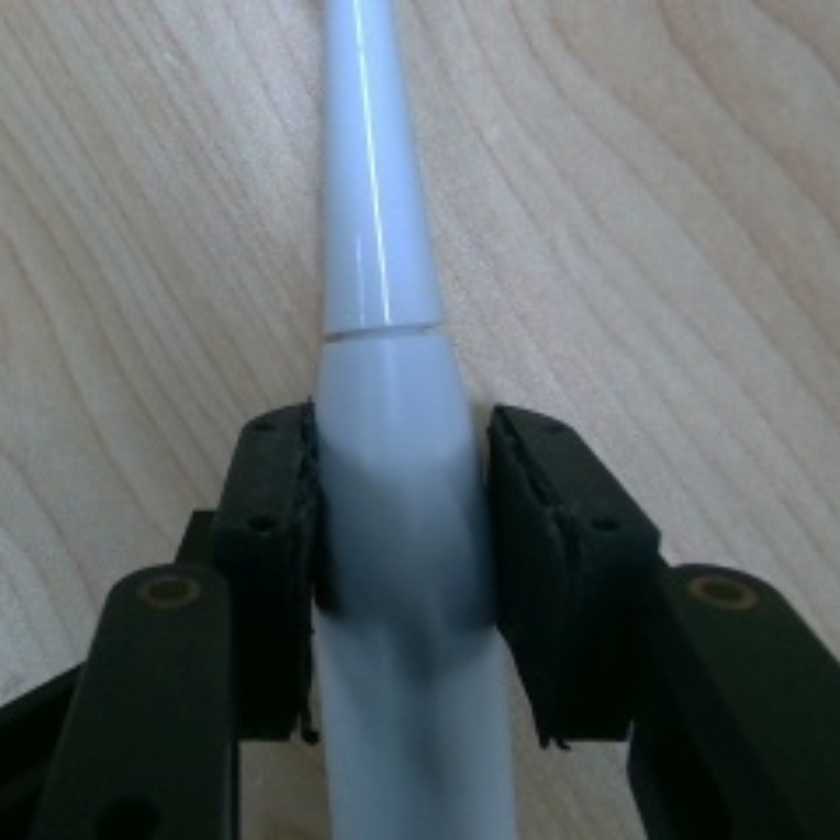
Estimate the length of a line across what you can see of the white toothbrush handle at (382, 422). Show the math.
Physical size ≈ 1.7 cm
Opposite edges: (316, 429), (469, 415)
Size in the image = sqrt((469 - 316)^2 + (429 - 415)^2) = 154 px
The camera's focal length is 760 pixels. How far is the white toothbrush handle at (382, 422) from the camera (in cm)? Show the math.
Depth = focal length * physical size / size in the image = 760 * 1.7 / 154 = 8.4 cm
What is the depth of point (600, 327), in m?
0.111
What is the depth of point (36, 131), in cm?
10.9
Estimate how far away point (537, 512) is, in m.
0.076
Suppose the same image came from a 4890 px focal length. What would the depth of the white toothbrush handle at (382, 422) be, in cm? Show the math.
Depth = focal length * physical size / size in the image = 4890 * 1.7 / 154 = 54.0 cm
